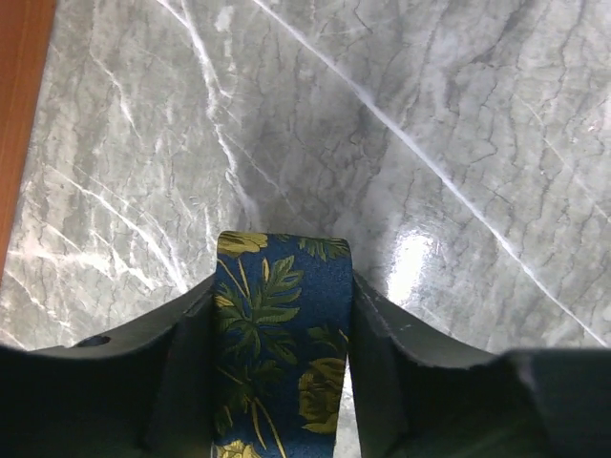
Q1. the depth at pixel (x=207, y=371)?
(1) 2.2 inches
(2) 4.1 inches
A1. (2) 4.1 inches

Q2. Measured from the camera, is pixel (x=336, y=262) farther than pixel (x=174, y=260)?
(1) Yes
(2) No
A2. (2) No

Q3. From where the camera sits, does pixel (x=241, y=268) lie nearer than pixel (x=466, y=197)?
(1) Yes
(2) No
A3. (1) Yes

Q4. Find the depth of pixel (x=282, y=99).
(1) 5.4 inches
(2) 1.4 inches
(3) 2.8 inches
A4. (1) 5.4 inches

Q5. depth of pixel (x=540, y=208)
(1) 5.5 inches
(2) 12.1 inches
A5. (1) 5.5 inches

Q6. How long would a straight line from pixel (x=336, y=262) to pixel (x=282, y=99) be?
(1) 2.5 inches
(2) 1.3 inches
A6. (1) 2.5 inches

